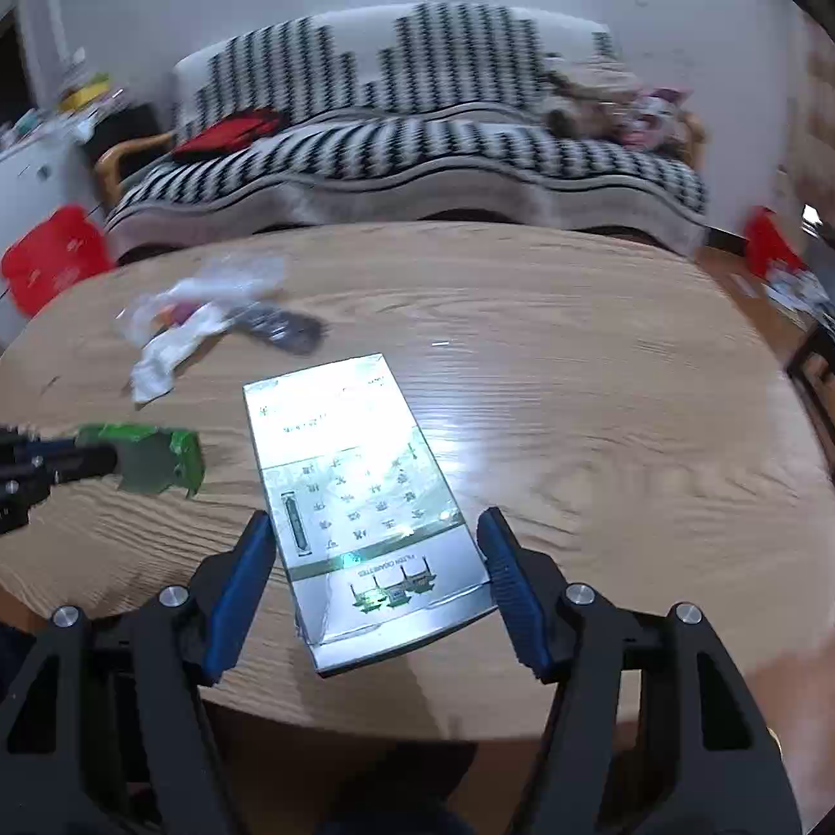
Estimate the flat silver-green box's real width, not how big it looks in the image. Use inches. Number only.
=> 2.2
